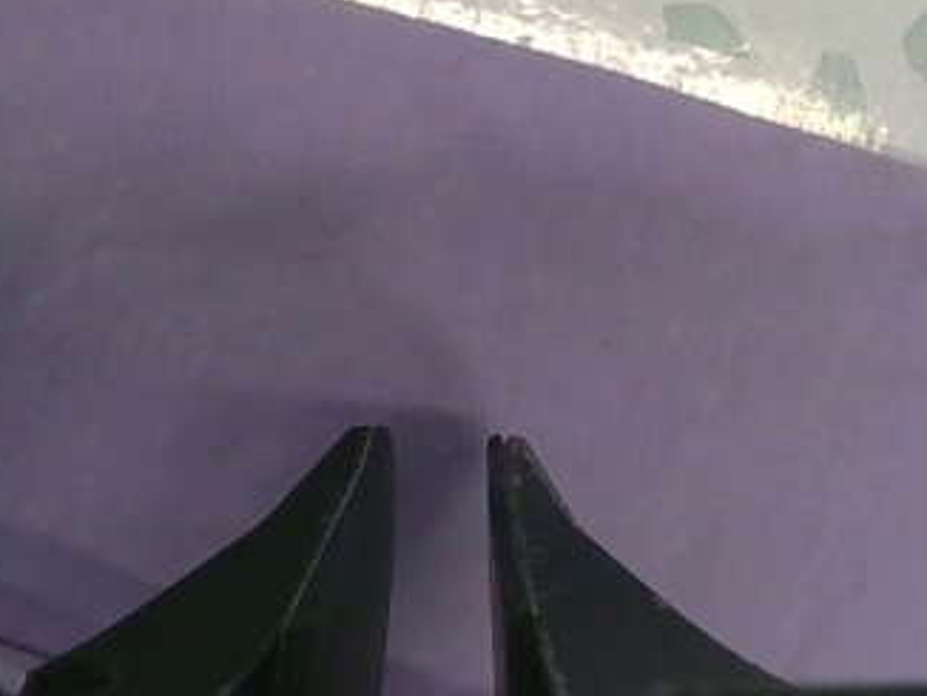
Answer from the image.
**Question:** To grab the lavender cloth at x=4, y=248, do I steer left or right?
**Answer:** left

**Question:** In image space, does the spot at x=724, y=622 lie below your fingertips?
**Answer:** yes

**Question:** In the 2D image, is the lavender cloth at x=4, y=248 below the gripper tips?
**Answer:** no

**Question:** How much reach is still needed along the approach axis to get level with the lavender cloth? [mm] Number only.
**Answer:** 16

